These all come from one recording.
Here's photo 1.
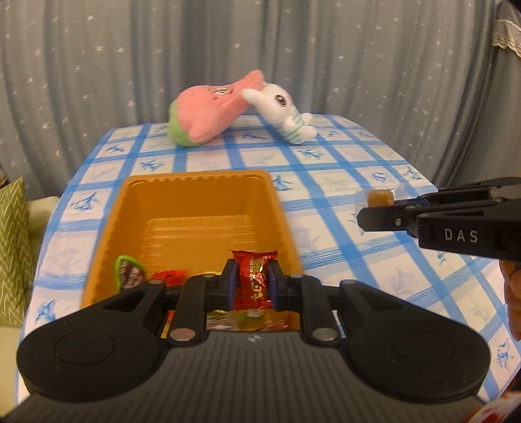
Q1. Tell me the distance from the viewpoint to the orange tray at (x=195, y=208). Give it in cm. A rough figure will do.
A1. 36

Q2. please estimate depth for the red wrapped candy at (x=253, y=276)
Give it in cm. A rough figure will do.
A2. 14

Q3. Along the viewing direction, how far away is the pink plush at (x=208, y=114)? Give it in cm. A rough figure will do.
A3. 47

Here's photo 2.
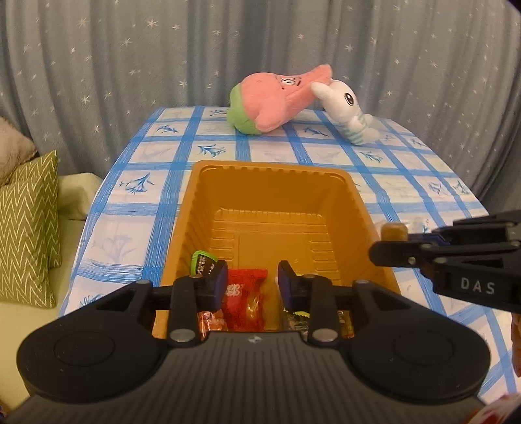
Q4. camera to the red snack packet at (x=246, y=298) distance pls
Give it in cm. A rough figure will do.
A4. 22

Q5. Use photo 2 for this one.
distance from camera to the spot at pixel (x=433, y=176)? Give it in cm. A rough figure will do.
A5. 47

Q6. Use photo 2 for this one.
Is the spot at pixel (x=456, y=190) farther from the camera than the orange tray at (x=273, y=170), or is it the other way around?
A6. spot at pixel (x=456, y=190)

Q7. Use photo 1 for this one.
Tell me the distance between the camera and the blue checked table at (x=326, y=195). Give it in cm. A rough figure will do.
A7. 42

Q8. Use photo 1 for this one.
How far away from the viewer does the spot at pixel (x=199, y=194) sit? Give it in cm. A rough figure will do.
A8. 35

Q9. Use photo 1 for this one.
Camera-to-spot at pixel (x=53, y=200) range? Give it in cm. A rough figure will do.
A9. 64

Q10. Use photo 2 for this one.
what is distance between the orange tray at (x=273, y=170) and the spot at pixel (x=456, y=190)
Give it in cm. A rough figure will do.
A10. 48

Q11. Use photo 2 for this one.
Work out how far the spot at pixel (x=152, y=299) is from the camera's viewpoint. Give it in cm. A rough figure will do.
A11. 9

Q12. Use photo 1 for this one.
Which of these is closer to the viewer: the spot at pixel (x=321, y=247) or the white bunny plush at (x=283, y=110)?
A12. spot at pixel (x=321, y=247)

